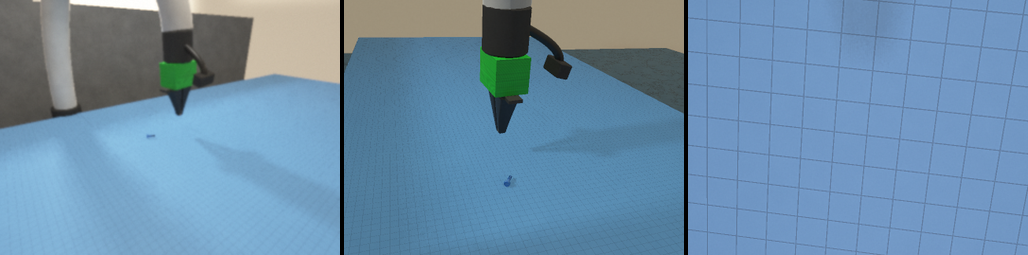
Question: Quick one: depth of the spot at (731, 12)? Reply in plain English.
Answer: Estimated at 0.141 meters.

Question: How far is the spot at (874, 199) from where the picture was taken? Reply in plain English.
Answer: Close to 0.154 meters.

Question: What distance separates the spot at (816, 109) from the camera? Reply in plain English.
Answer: About 0.147 meters from the camera.

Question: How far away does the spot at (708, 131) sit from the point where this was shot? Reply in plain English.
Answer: About 0.154 meters.

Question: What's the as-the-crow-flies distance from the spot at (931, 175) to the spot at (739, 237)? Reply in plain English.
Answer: I get 0.070 meters.

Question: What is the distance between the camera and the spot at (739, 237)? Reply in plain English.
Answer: Roughly 0.164 meters.

